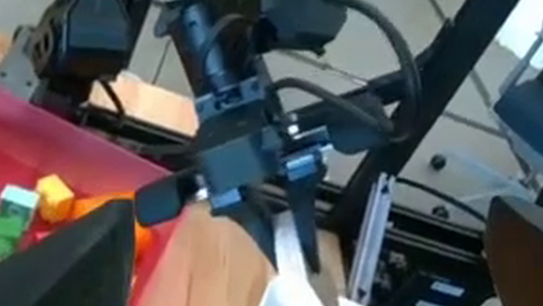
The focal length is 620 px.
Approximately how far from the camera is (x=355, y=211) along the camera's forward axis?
2.411ft

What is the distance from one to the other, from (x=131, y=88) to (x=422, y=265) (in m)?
0.439

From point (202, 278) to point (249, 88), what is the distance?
27.5 centimetres

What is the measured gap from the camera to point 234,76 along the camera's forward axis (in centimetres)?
41.6

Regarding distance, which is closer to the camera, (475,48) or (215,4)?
(215,4)

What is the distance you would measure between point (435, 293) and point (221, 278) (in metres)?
0.322

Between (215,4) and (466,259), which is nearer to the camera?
(215,4)

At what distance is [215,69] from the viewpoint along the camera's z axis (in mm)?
414

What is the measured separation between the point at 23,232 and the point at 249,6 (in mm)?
309

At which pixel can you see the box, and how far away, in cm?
[295,265], 45.0 cm

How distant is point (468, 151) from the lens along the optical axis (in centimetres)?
297.5

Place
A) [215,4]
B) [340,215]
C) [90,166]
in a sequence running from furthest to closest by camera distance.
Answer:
1. [340,215]
2. [90,166]
3. [215,4]

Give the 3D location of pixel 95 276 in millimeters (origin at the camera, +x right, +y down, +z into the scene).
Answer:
(-25, 17, 87)

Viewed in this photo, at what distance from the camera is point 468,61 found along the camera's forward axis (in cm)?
61.9

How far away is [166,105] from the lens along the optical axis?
0.804 metres

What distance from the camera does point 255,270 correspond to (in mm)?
663

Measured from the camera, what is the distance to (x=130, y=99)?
78.2 cm

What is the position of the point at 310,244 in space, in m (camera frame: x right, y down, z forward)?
(0.027, 0.064, 0.445)
